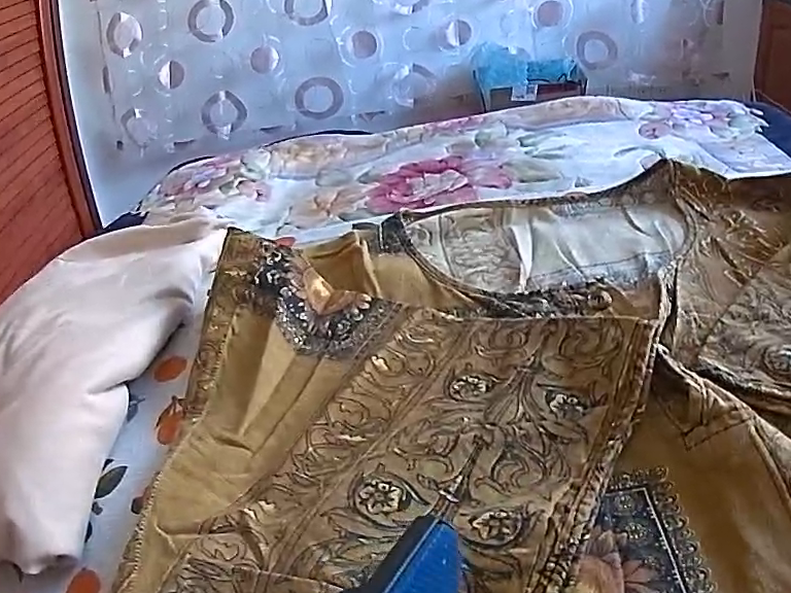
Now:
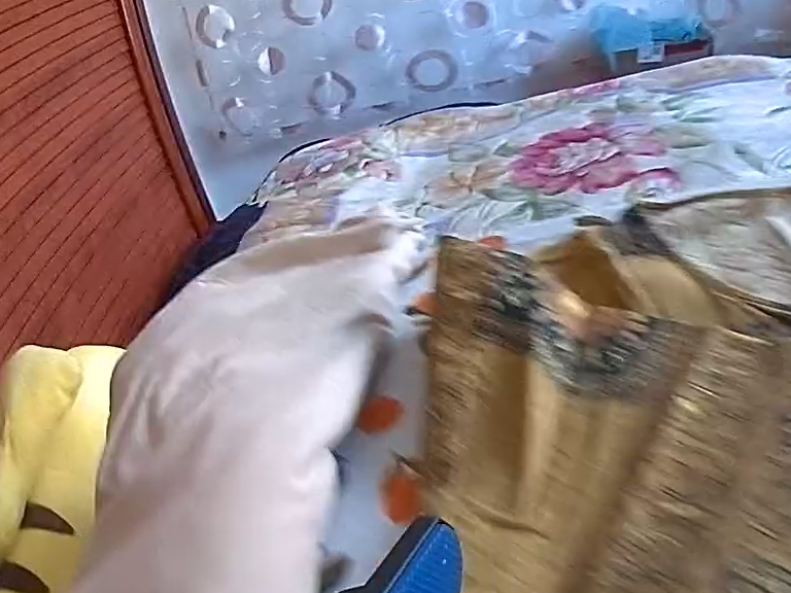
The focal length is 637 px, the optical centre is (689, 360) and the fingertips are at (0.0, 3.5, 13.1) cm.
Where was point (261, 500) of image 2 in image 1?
[63, 407]
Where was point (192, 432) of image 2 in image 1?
[30, 360]
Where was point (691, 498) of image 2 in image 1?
[359, 429]
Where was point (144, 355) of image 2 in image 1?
[9, 311]
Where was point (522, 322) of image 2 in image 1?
[273, 295]
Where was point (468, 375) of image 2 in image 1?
[227, 334]
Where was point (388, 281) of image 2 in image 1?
[195, 267]
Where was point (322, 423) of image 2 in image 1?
[119, 362]
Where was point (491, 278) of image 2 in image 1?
[259, 261]
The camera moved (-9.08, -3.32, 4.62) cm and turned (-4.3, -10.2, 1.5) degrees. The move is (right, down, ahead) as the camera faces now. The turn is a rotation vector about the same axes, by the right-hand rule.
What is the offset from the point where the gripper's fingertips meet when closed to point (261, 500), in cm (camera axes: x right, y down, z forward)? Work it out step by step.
In image 1: (63, 407)
Lens distortion: large, but it mostly cancels out here
Corrected for the turn = (63, 407) rotated by (4.3, 10.2, -1.5) degrees = (257, 369)
Shift in y = 369 - 500 = -131 px
Pixels from centre = 369 - 360 = 9 px
Depth = (focal length × move down - pixels from centre × move ahead) / shift = (637 × (-3.32) - 9 × 4.62) / (-131) = (-2114.84 - 41.58) / (-131) = -2156.42 / (-131) = 16.5 cm
Right of the camera ≈ -13.6 cm
Down from the camera ≈ 4.4 cm
Offset = (right, down, depth) - fingertips = (-13.6, 4.4, 16.5) - (0.0, 3.5, 13.1) = (-13.6, 0.9, 3.4) cm
Between the fingers? no
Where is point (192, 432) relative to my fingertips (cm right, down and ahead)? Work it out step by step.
In image 1: (30, 360)
Lens distortion: too large to triangulate
Estimated depth ≈ 17.7 cm
Right of the camera ≈ -18.0 cm
Down from the camera ≈ 2.6 cm
Offset = (right, down, depth) - fingertips = (-18.0, 2.6, 17.7) - (0.0, 3.5, 13.1) = (-18.0, -0.9, 4.6) cm
Between the fingers? no
